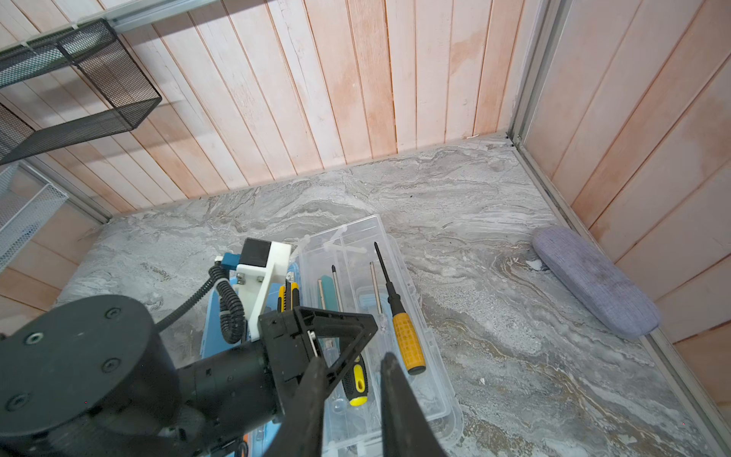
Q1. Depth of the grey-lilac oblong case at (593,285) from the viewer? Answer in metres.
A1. 0.338

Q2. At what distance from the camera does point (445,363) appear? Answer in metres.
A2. 0.355

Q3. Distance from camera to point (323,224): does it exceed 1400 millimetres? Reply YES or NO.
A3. NO

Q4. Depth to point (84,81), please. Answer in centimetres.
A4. 52.8

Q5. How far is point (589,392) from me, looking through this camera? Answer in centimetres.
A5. 30.5

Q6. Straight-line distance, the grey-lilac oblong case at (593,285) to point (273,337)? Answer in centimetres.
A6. 41.0

